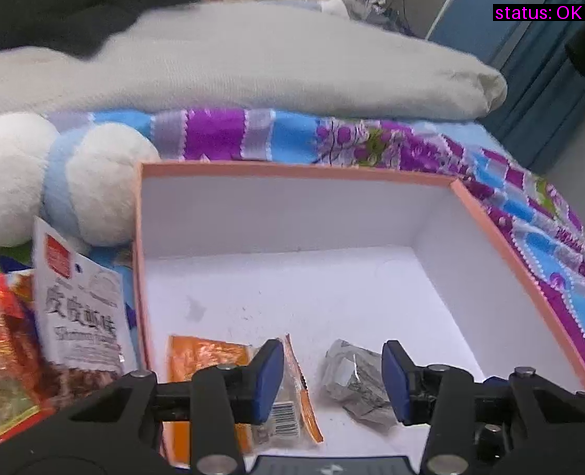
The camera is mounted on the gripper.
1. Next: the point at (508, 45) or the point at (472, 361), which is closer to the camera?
the point at (472, 361)
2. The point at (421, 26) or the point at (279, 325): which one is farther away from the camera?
the point at (421, 26)
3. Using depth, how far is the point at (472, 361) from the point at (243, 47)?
59.4 cm
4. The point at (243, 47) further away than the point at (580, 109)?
nope
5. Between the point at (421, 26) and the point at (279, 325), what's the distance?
188.1 cm
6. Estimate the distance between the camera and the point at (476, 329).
39.3 cm
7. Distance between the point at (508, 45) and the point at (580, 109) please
57.2 cm
